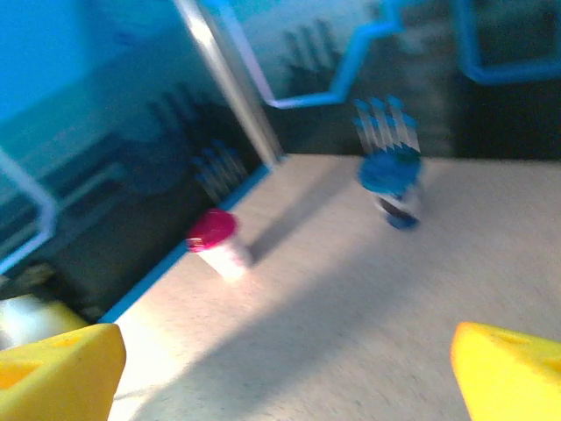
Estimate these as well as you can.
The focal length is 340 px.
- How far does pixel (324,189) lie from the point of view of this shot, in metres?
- Approximately 0.737m
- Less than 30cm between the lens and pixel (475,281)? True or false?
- False
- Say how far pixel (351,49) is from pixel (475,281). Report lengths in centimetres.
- Approximately 44.3cm
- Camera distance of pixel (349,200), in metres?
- Approximately 0.670m
